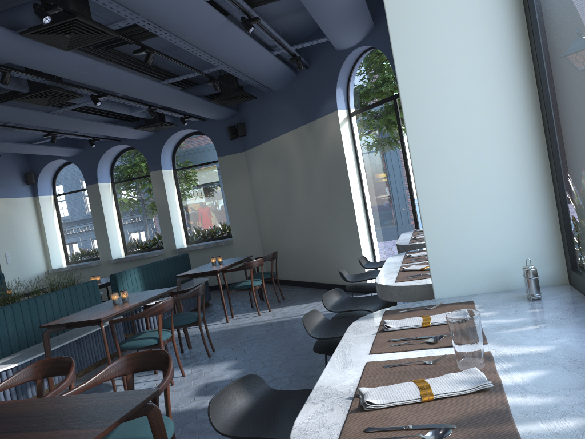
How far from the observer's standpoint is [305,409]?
3.74 feet

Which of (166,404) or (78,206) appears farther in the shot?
(78,206)

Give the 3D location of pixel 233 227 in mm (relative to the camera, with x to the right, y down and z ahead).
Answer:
(-1194, 157, 10328)

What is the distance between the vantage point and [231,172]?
1026 centimetres

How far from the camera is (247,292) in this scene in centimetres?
949

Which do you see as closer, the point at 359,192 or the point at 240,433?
the point at 240,433

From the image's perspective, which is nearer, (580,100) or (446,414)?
(446,414)

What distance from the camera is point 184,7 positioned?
15.1ft

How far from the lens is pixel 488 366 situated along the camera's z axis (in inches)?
46.6

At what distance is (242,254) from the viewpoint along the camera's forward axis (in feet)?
33.9

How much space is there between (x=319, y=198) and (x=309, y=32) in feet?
8.20

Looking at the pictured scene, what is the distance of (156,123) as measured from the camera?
963 centimetres

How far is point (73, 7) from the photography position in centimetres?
455

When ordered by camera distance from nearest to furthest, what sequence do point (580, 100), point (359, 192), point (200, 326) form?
point (580, 100), point (200, 326), point (359, 192)

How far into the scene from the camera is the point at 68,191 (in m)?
11.9

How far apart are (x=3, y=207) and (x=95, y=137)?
266 cm

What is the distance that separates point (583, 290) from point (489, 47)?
3.01 ft

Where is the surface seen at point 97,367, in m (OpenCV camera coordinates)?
(-2.27, 1.72, 5.88)

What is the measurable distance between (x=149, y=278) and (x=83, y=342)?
2.24 meters

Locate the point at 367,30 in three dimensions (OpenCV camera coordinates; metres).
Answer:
(0.92, -2.33, 6.24)

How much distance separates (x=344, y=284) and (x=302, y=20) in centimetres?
390

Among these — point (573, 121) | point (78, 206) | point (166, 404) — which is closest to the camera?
point (573, 121)

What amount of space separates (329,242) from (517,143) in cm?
621
